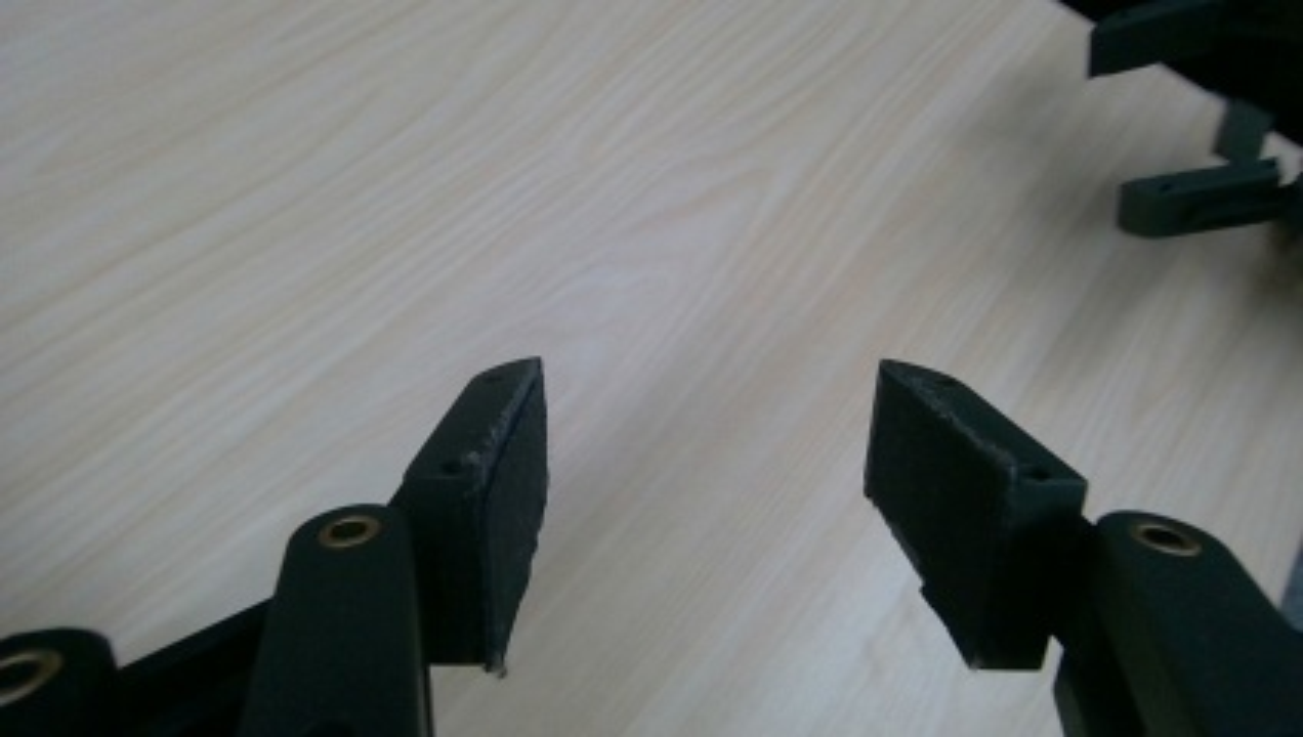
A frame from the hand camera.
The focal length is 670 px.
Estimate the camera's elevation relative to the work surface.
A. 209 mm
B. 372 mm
A.
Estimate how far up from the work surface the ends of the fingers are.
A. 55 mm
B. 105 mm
B.
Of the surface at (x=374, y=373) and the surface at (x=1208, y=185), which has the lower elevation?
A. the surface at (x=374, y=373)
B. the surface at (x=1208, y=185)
A.
